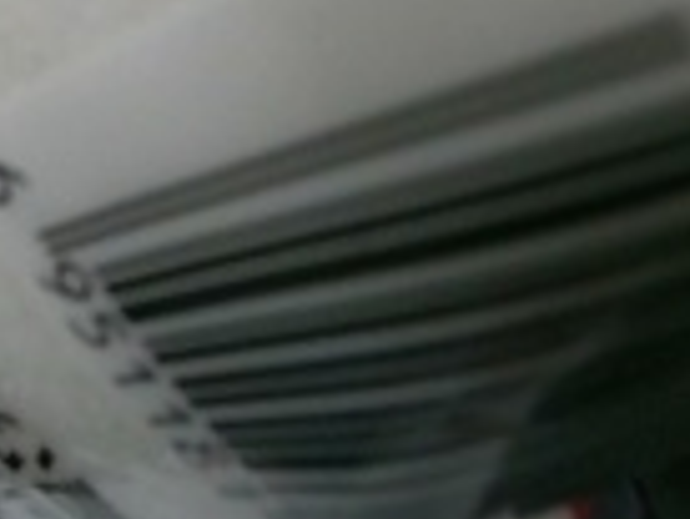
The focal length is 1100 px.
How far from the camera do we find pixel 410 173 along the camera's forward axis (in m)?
0.043

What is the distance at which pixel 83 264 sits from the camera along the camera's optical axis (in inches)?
1.87

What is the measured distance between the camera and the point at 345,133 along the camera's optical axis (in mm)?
42

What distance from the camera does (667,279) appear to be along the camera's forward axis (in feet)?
0.153

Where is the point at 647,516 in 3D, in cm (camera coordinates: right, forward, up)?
(1.8, 7.2, -1.5)

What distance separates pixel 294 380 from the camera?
51mm

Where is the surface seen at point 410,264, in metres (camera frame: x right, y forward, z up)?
(0.002, 0.046, 0.000)

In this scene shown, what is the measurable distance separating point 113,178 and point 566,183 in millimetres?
18

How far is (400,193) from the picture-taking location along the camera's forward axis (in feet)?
0.143

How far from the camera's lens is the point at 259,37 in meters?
0.040

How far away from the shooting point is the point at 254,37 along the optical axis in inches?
1.59

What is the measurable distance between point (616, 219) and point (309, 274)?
1.2 cm

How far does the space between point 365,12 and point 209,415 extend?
0.022 meters

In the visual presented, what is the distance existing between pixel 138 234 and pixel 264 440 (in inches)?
0.52

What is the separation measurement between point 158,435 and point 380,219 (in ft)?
0.058

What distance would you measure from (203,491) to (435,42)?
28 mm

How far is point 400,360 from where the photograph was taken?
0.049 m

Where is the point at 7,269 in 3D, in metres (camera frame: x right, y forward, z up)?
(-0.015, 0.048, -0.001)
